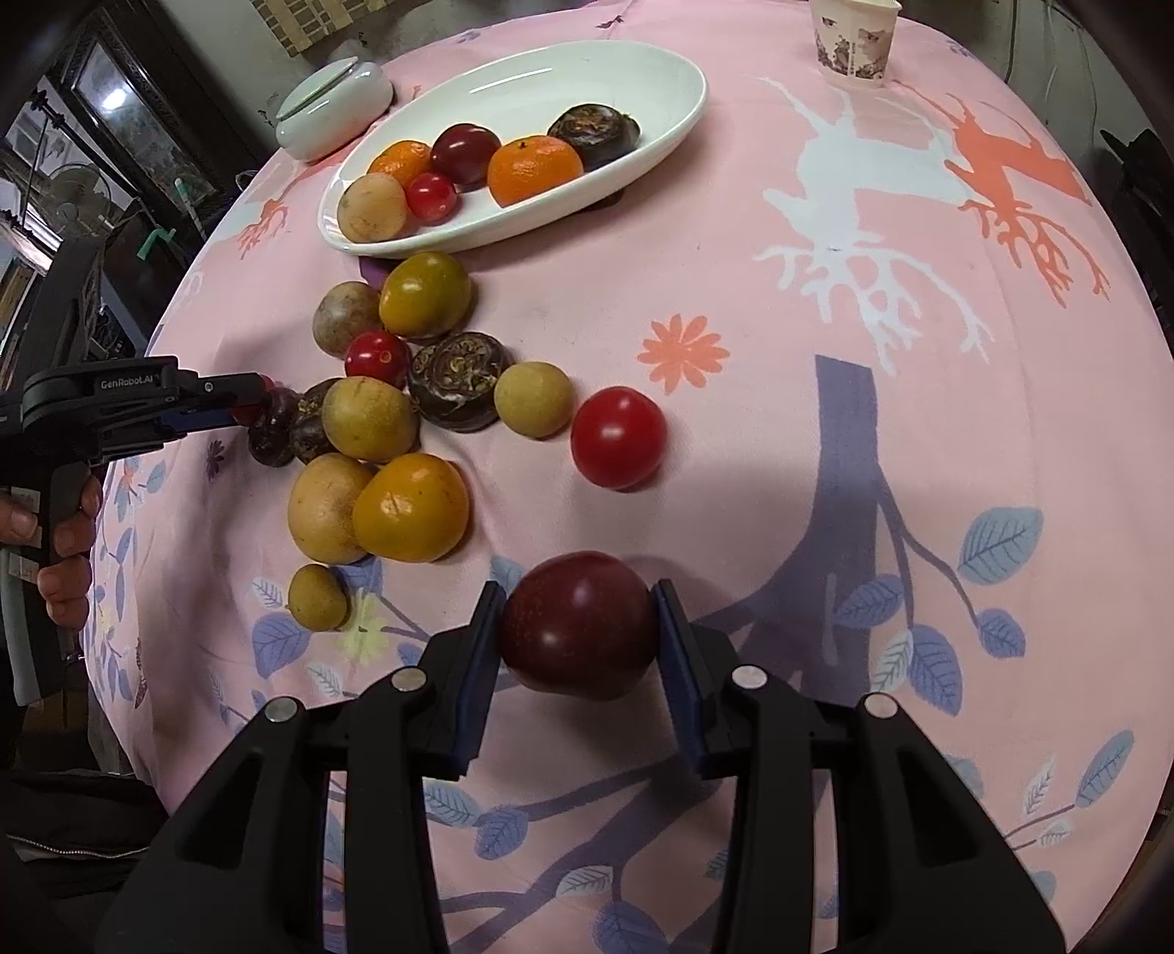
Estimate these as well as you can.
1. Depth of the lone large red tomato from the viewer?
The lone large red tomato sits about 13.5 cm away.
2. If I drew a straight line from the dark red plum at (578,624) to the lone large red tomato at (619,437), how long would it be?
About 6.1 cm apart.
3. Is the lone large red tomato's width under 7 cm? (yes/no)
yes
